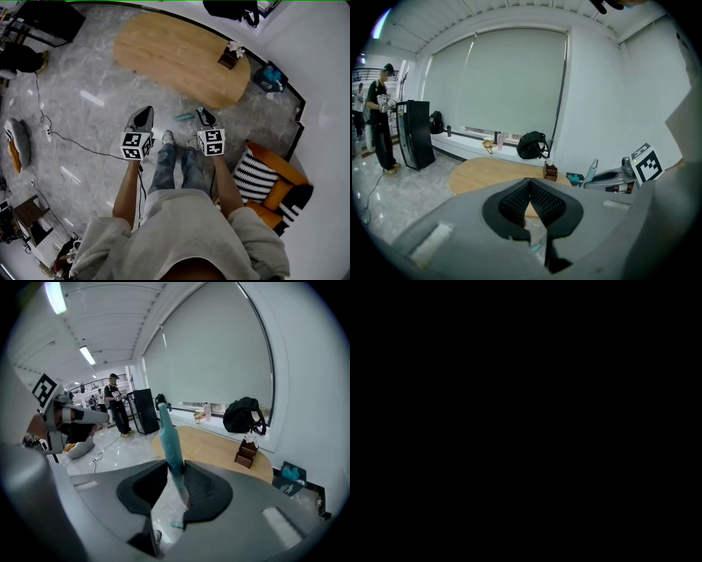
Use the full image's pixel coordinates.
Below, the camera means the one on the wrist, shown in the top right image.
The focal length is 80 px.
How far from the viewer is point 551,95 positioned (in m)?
1.077

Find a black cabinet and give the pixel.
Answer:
(414, 134)

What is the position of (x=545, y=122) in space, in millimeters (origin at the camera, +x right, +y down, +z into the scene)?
(256, -237, 1185)

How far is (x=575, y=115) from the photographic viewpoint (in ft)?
2.983

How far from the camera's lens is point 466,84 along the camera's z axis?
108.3 cm

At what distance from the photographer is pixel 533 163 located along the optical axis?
3.638 ft

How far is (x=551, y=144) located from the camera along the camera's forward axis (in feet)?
4.230

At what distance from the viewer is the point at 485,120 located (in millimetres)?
1231

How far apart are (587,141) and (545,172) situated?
2.526 ft

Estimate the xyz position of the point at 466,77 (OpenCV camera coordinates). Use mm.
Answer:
(-1083, -1082, 1047)

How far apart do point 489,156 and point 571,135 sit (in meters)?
1.174

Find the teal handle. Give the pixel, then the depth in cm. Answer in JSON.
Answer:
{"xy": [592, 170], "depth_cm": 17.4}

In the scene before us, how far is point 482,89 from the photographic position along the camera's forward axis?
109.7cm

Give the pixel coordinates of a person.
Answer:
(379, 125)

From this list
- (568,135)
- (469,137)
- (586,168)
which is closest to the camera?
(568,135)

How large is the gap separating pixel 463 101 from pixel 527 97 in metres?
1.125

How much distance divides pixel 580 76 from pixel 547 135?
3.050 feet

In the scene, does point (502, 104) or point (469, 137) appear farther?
point (469, 137)

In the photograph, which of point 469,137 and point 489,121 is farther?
point 469,137

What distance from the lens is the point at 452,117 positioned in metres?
1.256
